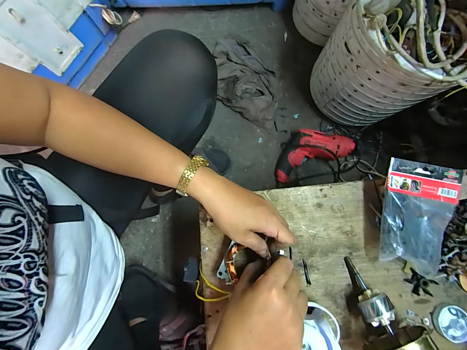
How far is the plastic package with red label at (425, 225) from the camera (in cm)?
33.5
